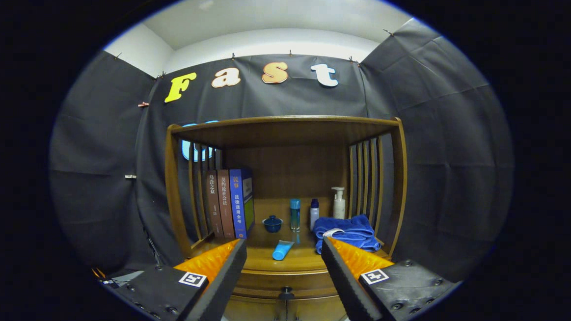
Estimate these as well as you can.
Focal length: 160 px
Q1. Which has the larger distance to the camera, the blue tube located at (x=283, y=249) or the dark-capped bottle located at (x=314, y=213)? Reply in plain English.
A1. Checking the blue tube located at (x=283, y=249) against the dark-capped bottle located at (x=314, y=213), the farther from the camera turns out to be the dark-capped bottle.

Q2. Could you estimate how far the spot at pixel (x=195, y=142) is from the camera, in mm? Reply in plain English.
A2. In this image, the depth of the spot at pixel (x=195, y=142) is roughly 448 millimeters.

Q3. Is the drawer located at (x=283, y=281) nearer the camera than the blue towel located at (x=348, y=232), or is it the reverse? Reply in plain English.
A3. Between the blue towel located at (x=348, y=232) and the drawer located at (x=283, y=281), the nearer to the camera turns out to be the drawer.

Q4. In terms of depth, which comes first from the camera: the spot at pixel (x=168, y=86) or the small blue lidded bowl located at (x=272, y=224)? Reply in plain English.
A4. Between the spot at pixel (x=168, y=86) and the small blue lidded bowl located at (x=272, y=224), the one closer to the camera is the small blue lidded bowl located at (x=272, y=224).

Q5. Depth estimate for the teal bottle located at (x=294, y=214), please. (Unit: mm) Reply in plain English.
A5. Looking through the camera, the teal bottle located at (x=294, y=214) is about 559 millimeters away.

Q6. The pump bottle located at (x=339, y=202) or the spot at pixel (x=217, y=104): which one is nearer the camera? Reply in plain English.
A6. In the comparison between the pump bottle located at (x=339, y=202) and the spot at pixel (x=217, y=104), the closer to the camera is the pump bottle located at (x=339, y=202).

Q7. Can you tell how far the spot at pixel (x=248, y=75) is from the camera, in mm? Reply in plain English.
A7. The depth of the spot at pixel (x=248, y=75) is 1231 millimeters.

